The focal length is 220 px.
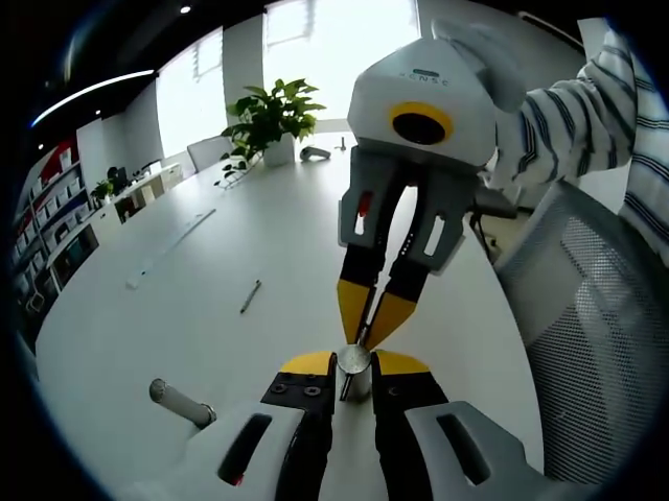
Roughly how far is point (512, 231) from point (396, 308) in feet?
7.015

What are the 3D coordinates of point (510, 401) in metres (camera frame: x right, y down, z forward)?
(0.139, 0.127, 0.123)

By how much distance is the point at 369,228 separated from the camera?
0.131 m

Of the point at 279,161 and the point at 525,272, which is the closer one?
the point at 525,272

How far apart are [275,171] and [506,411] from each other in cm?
83.8

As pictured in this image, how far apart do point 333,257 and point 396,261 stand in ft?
0.586

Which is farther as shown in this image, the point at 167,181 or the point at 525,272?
the point at 167,181

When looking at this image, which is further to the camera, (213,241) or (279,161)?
(279,161)

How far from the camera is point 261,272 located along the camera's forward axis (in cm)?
27.8

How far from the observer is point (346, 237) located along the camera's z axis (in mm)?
136

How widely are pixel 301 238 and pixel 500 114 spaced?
308 mm

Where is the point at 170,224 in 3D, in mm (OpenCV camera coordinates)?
(-476, -82, 442)

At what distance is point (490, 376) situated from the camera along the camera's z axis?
14.9cm

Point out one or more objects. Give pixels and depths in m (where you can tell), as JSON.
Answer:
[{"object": "mesh chair", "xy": [596, 344]}, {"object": "pin", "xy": [353, 361], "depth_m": 0.120}]

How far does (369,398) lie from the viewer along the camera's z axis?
0.490 feet

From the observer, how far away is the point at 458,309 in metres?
0.216

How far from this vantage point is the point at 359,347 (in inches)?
5.08

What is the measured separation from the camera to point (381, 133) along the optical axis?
0.303ft
